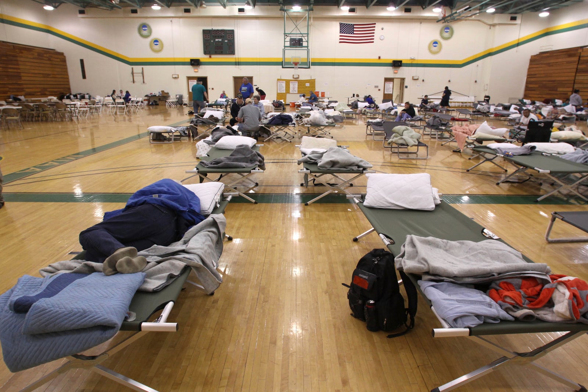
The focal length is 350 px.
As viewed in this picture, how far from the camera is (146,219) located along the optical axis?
7.91 ft

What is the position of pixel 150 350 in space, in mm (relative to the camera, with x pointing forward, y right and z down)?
(2115, -875, 943)

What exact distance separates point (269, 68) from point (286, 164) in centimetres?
1476

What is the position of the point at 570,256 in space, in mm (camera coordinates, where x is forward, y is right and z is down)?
(3248, 2591, 572)

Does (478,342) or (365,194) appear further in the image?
(365,194)

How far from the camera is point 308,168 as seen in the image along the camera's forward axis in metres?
4.41

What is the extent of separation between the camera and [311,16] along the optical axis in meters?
18.9

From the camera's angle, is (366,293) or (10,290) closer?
(10,290)

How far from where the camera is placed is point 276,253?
3.28 m

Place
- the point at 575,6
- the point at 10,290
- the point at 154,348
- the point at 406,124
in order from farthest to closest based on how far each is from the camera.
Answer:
1. the point at 575,6
2. the point at 406,124
3. the point at 154,348
4. the point at 10,290

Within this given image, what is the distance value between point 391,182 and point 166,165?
4.55 meters

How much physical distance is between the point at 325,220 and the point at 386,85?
1819 cm

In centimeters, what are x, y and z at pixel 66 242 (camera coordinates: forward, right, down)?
(344, -226, 46)

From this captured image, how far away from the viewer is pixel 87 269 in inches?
78.1

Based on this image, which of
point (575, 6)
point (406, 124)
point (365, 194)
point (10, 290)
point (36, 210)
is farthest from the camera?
point (575, 6)

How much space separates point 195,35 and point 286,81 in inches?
220

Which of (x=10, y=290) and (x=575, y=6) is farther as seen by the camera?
(x=575, y=6)

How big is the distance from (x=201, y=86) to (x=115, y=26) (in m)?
11.9

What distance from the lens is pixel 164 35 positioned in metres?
19.4

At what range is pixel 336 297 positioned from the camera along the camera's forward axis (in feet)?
8.59

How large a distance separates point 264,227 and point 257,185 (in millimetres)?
1043

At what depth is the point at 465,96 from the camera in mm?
20031

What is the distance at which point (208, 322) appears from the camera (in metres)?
2.36
